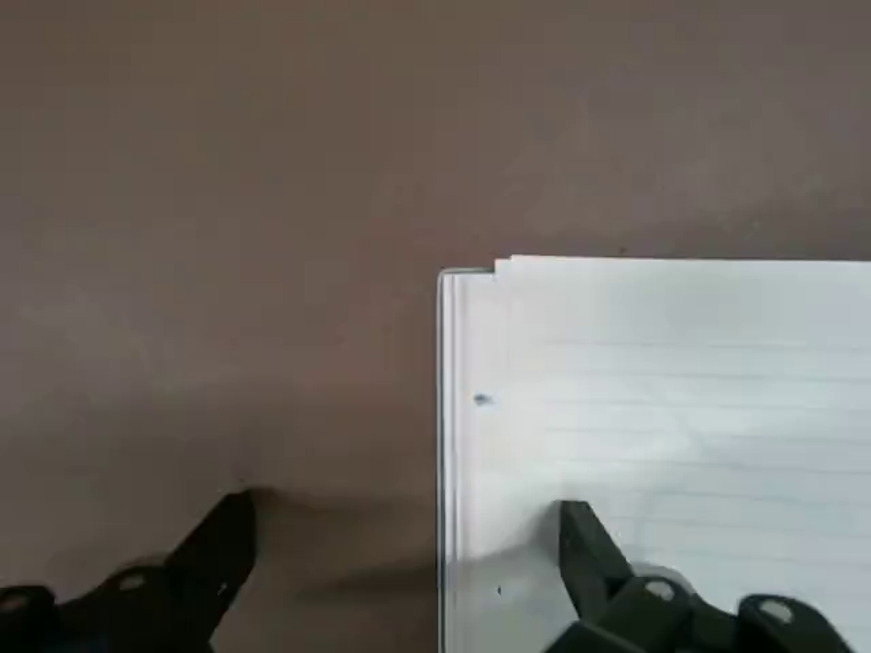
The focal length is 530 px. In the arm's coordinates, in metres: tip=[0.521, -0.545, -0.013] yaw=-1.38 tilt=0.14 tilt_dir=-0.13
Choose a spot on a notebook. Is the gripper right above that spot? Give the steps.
Notebook: pixel (687, 397)
Where the gripper would land: (410, 505)
Gap right in the picture ≈ 0.075 m
Gap up in the picture ≈ 0.032 m
Picture right, in the arm's axes = (cos(yaw), sin(yaw)) = (cos(-1.38), sin(-1.38)) = (0.190, -0.982)
Picture up, in the arm's axes = (-sin(yaw), cos(yaw)) = (0.982, 0.190)
Move = gap right × picture right + gap up × picture up = 0.075 × (0.190, -0.982) + 0.032 × (0.982, 0.190) = (0.046, -0.068) m
Target = tip + move = (0.521, -0.545) + (0.046, -0.068) = (0.567, -0.613) m
Distance to move = √(0.046² + (-0.068)²) = 0.082 m
Lined up (within 0.02 m)? 0.082 ≥ 0.02, so no
